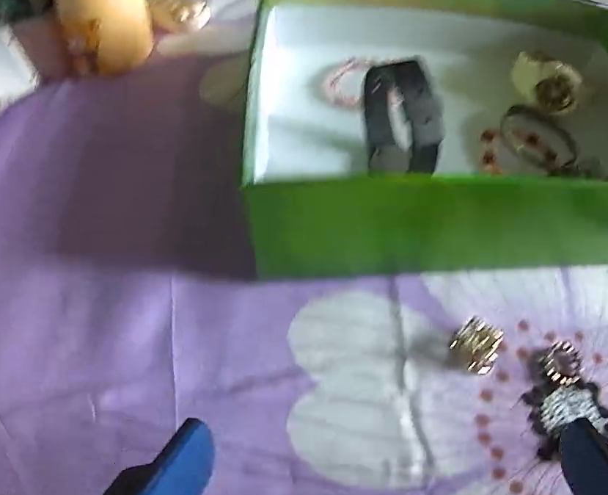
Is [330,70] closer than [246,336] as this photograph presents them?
No

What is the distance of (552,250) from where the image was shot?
20.5 cm

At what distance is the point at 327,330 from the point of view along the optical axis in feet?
0.674

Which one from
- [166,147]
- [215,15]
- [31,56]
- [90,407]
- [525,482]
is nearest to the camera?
[525,482]

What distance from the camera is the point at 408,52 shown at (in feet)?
1.063

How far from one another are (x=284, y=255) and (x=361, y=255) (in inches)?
1.37

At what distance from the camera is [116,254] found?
23.0 cm

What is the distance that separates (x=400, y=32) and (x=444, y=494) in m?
0.310

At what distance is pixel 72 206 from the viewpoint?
24.9 cm

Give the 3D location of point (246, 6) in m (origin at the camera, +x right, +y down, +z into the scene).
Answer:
(-0.061, -0.221, 0.374)

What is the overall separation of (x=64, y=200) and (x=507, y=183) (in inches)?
9.66

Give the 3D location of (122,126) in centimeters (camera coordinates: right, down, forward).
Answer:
(-12.7, -8.4, 28.5)

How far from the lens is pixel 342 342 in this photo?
0.663ft

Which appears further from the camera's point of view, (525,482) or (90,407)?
(90,407)

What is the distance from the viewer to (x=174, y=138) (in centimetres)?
27.5

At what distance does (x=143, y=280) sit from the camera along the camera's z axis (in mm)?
221

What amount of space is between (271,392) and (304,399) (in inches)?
0.58
